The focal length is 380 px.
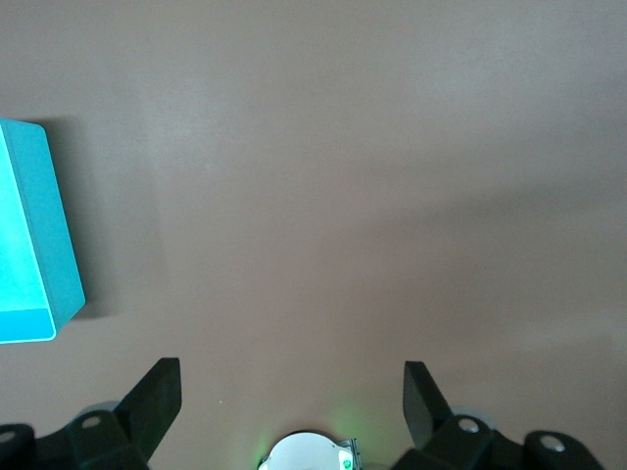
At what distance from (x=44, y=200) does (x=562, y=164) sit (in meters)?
0.819

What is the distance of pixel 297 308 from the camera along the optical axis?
0.670 metres

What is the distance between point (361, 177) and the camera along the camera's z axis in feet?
2.021

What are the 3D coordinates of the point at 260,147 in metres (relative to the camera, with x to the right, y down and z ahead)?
(-0.089, -0.145, 0.598)

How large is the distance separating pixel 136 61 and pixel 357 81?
0.331 m

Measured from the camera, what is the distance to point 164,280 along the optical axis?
2.124 ft

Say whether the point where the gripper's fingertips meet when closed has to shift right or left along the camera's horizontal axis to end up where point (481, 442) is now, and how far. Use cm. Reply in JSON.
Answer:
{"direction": "right", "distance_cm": 5.3}

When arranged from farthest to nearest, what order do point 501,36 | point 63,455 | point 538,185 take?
point 538,185
point 501,36
point 63,455

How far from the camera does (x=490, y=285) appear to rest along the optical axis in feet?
2.210

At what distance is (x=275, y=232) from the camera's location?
0.634 m

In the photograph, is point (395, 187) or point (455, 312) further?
point (455, 312)

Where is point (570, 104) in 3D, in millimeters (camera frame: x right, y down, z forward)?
(405, -215, 600)

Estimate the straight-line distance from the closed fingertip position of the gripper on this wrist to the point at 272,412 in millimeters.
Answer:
625

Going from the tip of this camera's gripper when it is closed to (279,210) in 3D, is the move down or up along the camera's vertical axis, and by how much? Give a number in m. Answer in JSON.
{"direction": "up", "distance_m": 0.110}

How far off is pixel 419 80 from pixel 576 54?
246 mm

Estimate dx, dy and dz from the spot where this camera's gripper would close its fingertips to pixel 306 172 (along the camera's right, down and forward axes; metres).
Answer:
(-0.006, -0.169, 0.446)

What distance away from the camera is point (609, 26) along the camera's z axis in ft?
1.881

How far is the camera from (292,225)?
2.072 feet

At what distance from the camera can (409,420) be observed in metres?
0.140

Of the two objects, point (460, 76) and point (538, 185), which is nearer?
point (460, 76)

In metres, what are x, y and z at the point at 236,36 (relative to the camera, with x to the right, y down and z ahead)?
(-0.118, -0.299, 0.556)

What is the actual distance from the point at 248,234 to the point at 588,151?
578 mm

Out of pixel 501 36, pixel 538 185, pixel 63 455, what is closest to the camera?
pixel 63 455

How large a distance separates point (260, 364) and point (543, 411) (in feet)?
1.865

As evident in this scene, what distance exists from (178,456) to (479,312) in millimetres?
641

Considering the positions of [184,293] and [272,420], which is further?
[272,420]

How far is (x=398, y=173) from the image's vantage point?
2.023 feet
